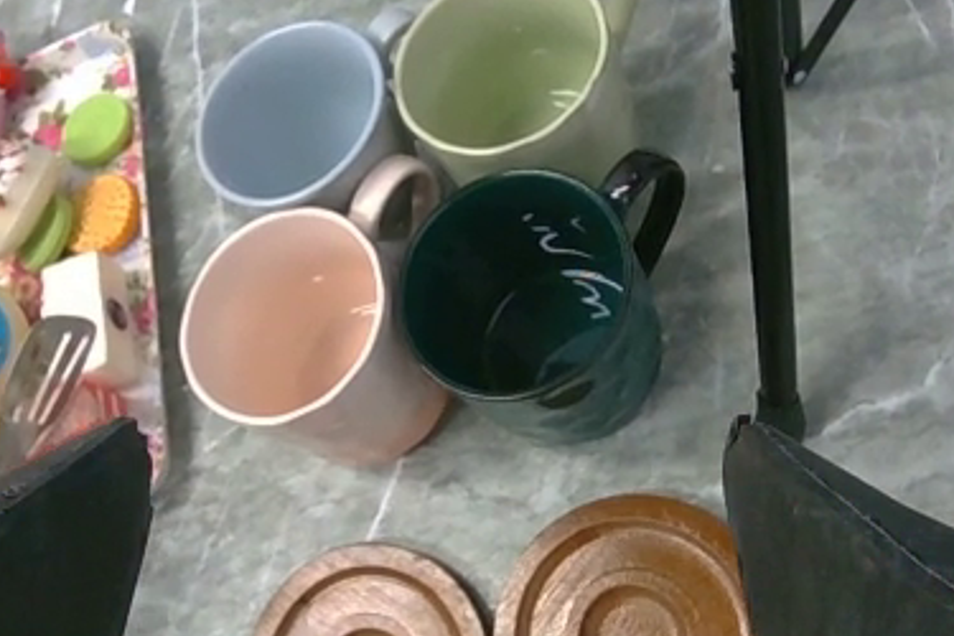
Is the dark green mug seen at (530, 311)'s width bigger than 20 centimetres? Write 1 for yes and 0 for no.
0
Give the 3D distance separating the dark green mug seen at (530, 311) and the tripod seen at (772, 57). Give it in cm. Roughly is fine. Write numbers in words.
Seventeen centimetres.
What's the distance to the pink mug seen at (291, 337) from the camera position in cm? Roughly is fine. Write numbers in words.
Forty-three centimetres.
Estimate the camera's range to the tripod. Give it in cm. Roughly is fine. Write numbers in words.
Twenty-eight centimetres.
